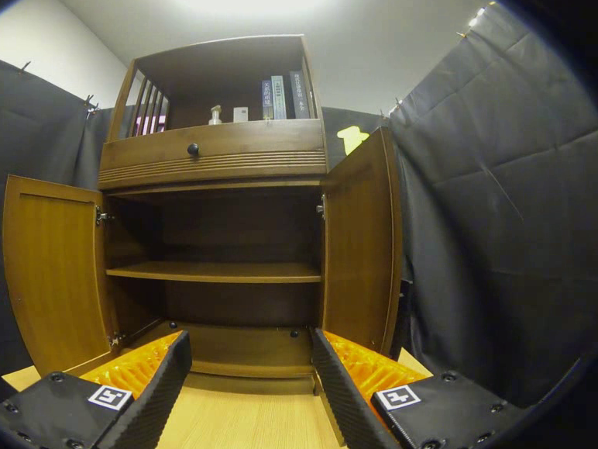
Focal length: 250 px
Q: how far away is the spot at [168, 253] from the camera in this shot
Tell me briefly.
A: Roughly 78.7 centimetres from the viewpoint.
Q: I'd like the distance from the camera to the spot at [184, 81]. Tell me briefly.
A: About 74.1 centimetres from the camera.
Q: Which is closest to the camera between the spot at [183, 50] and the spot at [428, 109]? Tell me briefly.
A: Should be the spot at [183, 50].
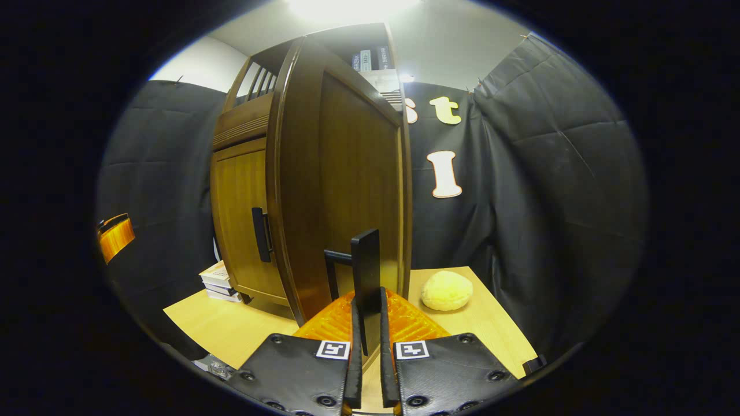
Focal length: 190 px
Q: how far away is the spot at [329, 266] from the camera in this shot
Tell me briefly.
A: Roughly 14.3 centimetres from the viewpoint.
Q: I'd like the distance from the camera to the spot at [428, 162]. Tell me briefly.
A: About 105.6 centimetres from the camera.
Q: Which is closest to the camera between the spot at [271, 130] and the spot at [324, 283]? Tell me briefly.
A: Should be the spot at [271, 130].
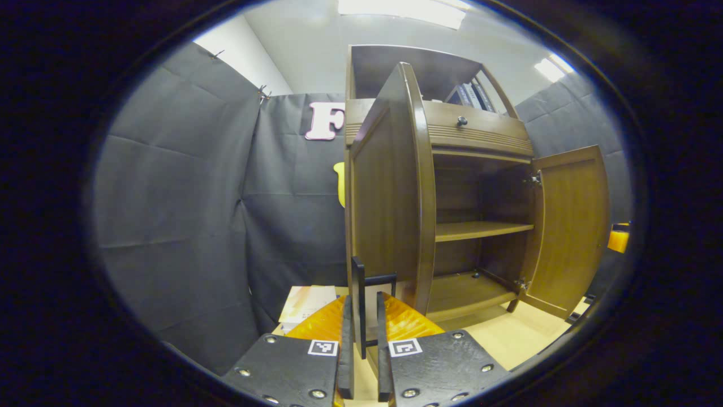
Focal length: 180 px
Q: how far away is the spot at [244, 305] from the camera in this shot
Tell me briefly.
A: Roughly 67.5 centimetres from the viewpoint.
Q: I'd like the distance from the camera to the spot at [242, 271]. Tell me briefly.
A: About 75.0 centimetres from the camera.
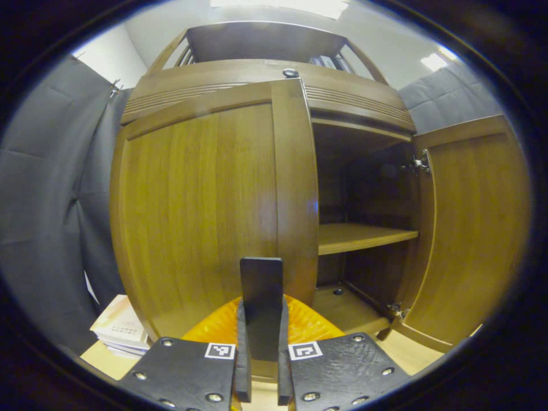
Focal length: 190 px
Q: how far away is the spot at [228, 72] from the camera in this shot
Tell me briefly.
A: Roughly 23.5 centimetres from the viewpoint.
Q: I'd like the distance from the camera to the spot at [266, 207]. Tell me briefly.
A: About 17.3 centimetres from the camera.
